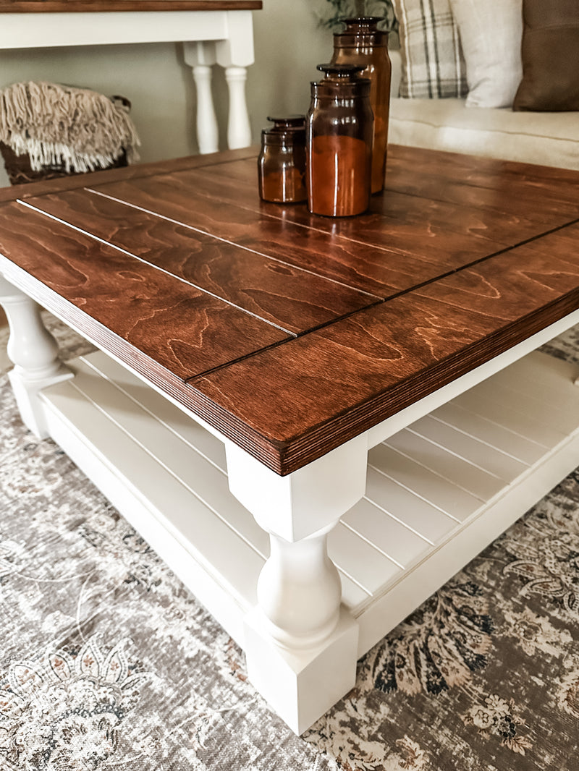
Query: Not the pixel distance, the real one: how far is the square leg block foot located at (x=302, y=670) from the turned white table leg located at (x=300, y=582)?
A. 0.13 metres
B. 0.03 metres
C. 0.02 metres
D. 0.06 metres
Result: A
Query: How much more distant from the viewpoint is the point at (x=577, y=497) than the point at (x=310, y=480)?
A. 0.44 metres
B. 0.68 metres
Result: B
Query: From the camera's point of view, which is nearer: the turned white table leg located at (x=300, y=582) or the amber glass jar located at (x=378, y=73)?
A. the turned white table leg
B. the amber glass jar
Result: A
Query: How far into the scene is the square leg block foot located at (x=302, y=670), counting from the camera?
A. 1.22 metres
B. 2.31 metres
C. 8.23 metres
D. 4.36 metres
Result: A
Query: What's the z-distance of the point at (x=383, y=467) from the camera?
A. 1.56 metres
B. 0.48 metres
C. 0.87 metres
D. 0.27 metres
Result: A
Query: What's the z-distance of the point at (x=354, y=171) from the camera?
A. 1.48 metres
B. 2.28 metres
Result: A
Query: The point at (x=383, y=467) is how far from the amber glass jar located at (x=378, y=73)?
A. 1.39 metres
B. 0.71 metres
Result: B
